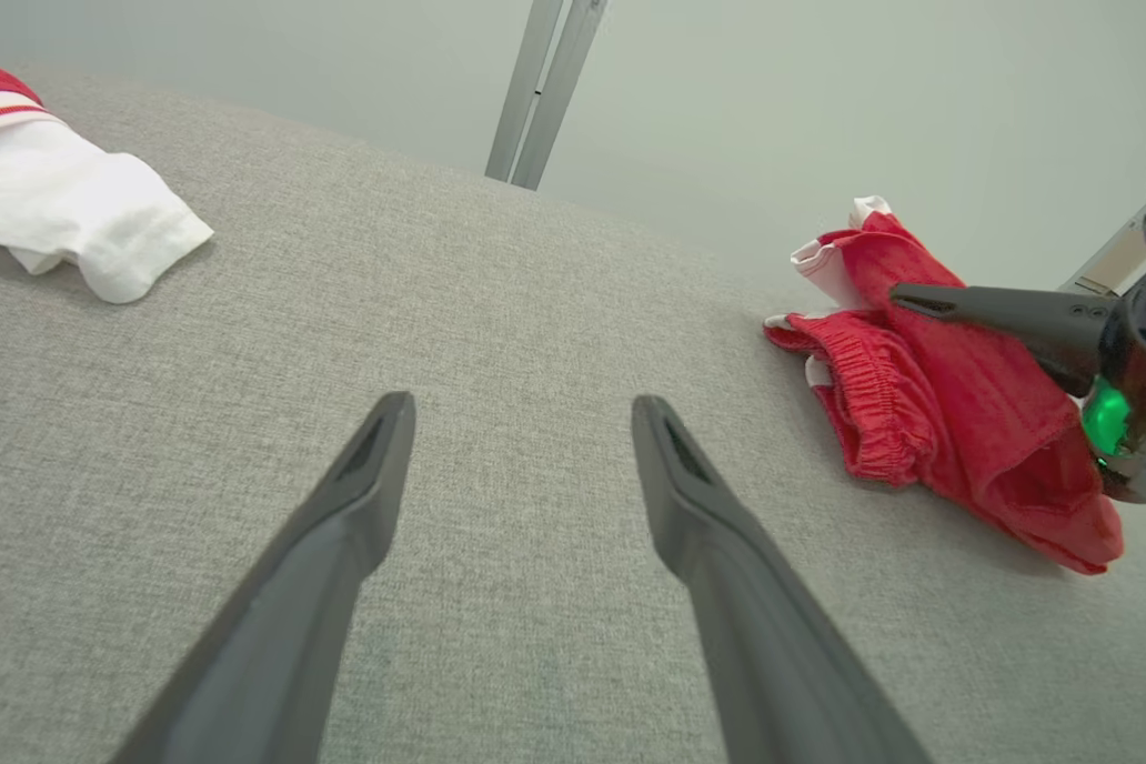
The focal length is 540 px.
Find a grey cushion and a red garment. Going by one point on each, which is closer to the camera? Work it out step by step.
Grey cushion: pixel (69, 445), depth: about 15.4 cm
Red garment: pixel (953, 418), depth: about 23.4 cm
Depths: 15.4 < 23.4
Closer to the camera: grey cushion
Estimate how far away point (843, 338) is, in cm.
25.5
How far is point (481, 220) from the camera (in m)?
0.33
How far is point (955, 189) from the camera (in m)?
0.78
